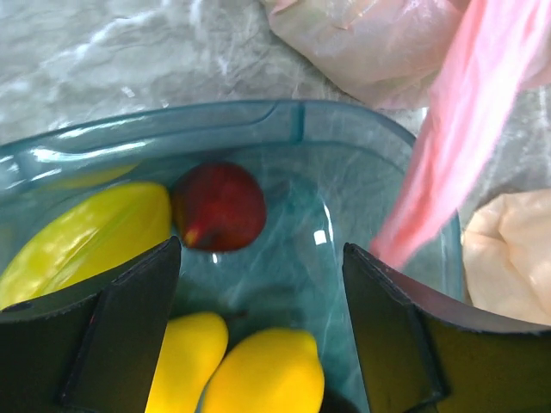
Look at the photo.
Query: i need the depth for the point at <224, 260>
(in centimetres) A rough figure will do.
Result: around 22 cm
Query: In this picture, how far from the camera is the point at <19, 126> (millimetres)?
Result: around 175 mm
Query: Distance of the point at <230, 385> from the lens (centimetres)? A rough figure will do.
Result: around 19 cm
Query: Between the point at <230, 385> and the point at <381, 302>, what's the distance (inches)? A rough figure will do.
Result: around 5 in
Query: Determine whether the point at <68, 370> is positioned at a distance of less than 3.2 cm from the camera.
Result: no
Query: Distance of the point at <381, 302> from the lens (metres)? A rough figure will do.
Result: around 0.10 m
